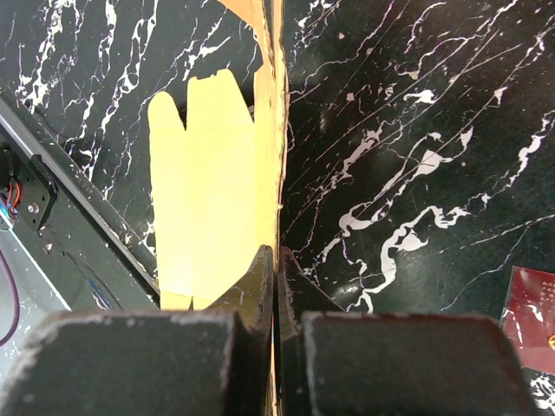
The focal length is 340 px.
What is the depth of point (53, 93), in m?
0.42
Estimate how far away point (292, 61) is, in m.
0.29
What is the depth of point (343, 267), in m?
0.29
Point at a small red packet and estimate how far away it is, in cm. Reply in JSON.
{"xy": [531, 303], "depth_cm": 23.1}
